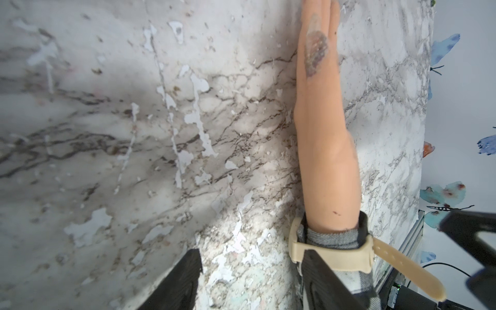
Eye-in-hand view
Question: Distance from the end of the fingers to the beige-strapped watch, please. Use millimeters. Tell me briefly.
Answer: 73mm, roughly.

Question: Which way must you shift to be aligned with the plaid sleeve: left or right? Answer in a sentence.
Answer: It's right for the plaid sleeve.

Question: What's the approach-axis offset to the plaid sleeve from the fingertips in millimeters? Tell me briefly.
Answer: 25mm more.

